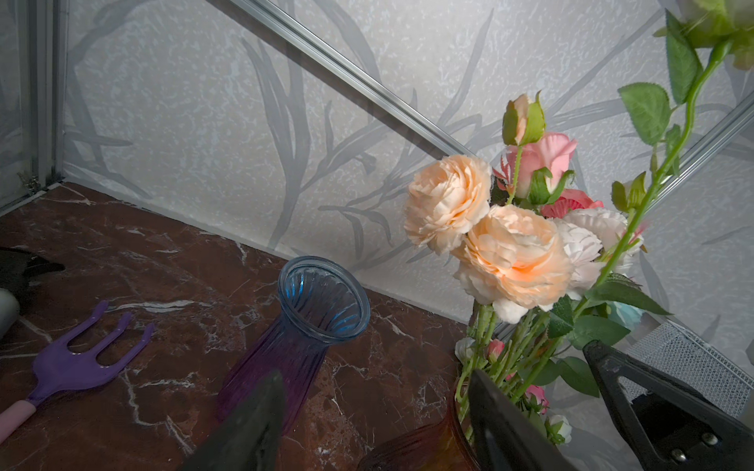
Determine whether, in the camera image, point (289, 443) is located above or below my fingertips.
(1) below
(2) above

(1) below

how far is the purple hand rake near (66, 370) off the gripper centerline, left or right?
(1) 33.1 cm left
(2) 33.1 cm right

(1) 33.1 cm left

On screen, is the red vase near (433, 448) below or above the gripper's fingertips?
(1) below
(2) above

(1) below

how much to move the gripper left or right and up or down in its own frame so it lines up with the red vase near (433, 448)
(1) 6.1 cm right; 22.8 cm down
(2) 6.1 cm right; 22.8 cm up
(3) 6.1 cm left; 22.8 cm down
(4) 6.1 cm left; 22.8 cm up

(1) 6.1 cm right; 22.8 cm down

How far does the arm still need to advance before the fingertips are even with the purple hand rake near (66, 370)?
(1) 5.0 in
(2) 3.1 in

(1) 5.0 in

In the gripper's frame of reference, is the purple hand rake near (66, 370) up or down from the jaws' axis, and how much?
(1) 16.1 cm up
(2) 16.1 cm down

(2) 16.1 cm down

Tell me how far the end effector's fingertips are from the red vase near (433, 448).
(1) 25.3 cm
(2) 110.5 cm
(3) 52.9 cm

(1) 25.3 cm

